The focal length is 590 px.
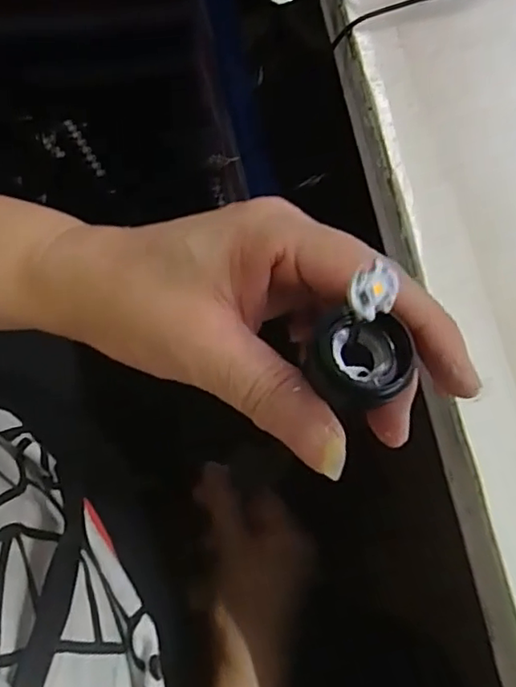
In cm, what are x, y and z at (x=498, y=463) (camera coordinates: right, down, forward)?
(9.7, 4.7, 25.8)

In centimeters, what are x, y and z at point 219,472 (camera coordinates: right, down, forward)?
(-2.5, 7.7, 38.2)

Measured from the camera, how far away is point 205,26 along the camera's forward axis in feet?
3.112

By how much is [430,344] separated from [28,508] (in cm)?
19.5

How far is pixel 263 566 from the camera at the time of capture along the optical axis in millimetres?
361

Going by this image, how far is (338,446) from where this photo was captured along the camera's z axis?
16.3 centimetres

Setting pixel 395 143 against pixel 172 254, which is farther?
pixel 395 143

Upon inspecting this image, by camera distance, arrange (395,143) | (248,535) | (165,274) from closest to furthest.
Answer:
1. (165,274)
2. (395,143)
3. (248,535)

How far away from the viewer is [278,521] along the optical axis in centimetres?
36.6

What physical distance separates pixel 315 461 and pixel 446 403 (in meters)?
0.114

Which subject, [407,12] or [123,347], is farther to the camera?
[407,12]

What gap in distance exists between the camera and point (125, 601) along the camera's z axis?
29.0 centimetres

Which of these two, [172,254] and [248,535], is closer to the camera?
[172,254]

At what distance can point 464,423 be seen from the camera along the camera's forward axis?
256 mm

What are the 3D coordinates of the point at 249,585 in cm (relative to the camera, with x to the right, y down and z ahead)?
(-0.7, 13.4, 36.0)

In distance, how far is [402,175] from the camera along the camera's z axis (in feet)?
0.927

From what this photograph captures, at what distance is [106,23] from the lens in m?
0.918

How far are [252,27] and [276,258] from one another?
93.7cm

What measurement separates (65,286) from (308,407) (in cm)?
8.6

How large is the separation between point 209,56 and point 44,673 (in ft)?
3.272

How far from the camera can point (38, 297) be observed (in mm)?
197

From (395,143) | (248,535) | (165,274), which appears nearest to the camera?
(165,274)

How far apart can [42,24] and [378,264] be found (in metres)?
0.986
